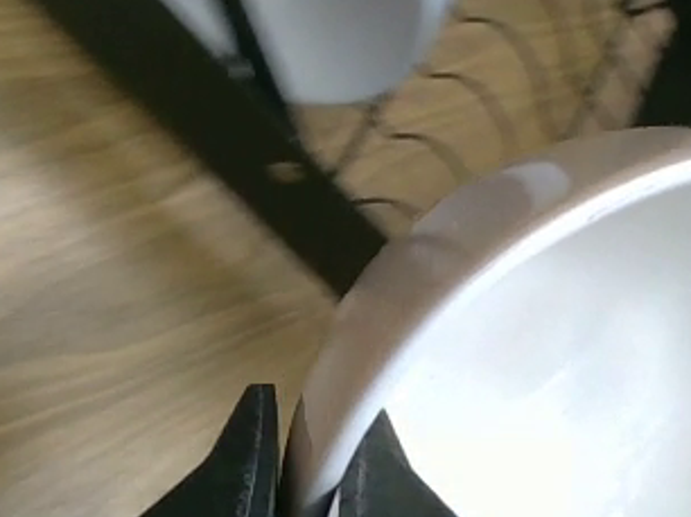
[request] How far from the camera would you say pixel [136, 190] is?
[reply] Approximately 0.300 meters.
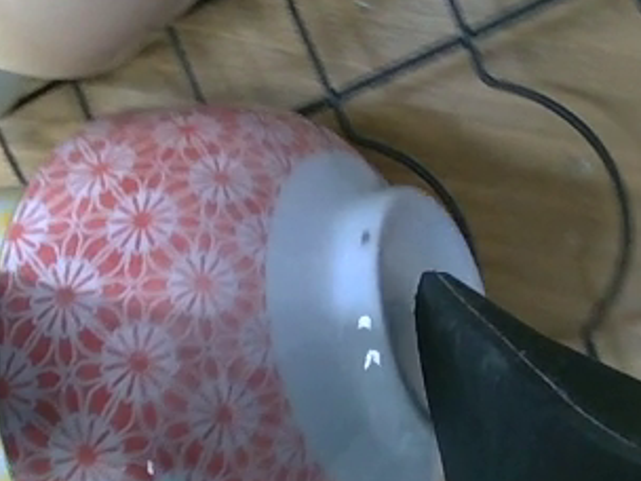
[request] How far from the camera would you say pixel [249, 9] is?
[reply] Approximately 0.230 meters.
